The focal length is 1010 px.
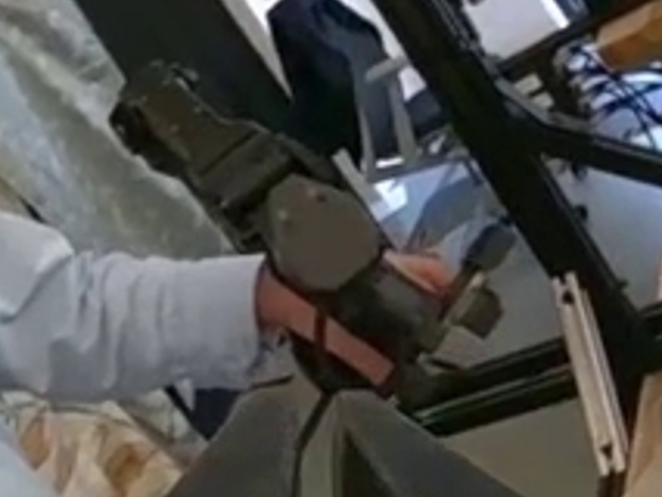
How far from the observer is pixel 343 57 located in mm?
3266

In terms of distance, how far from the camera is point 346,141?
3.35 metres

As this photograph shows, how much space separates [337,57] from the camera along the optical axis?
3277 millimetres

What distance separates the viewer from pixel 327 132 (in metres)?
3.39

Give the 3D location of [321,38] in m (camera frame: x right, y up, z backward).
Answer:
(-0.037, 0.679, -3.290)

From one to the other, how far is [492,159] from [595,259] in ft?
0.36

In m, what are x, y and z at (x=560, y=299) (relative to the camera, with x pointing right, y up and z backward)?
(0.172, -0.039, -0.785)

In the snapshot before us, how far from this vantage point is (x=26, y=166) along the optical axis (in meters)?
3.05

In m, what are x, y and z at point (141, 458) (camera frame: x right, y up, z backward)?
(-0.559, -0.613, -2.920)

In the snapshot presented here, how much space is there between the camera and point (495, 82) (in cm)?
73.1

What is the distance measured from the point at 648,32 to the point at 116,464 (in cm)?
187.5

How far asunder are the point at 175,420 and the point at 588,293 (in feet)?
8.08

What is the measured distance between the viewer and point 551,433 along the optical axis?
0.82m

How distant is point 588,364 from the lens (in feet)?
2.50

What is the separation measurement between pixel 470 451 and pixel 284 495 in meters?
0.81

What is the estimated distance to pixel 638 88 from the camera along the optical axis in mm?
1755
